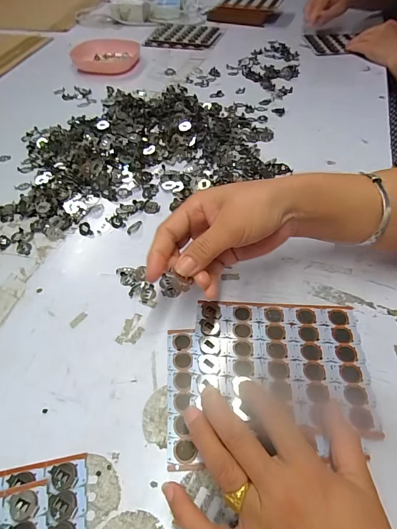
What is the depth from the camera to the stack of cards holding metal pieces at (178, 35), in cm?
79.8
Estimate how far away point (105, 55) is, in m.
0.701
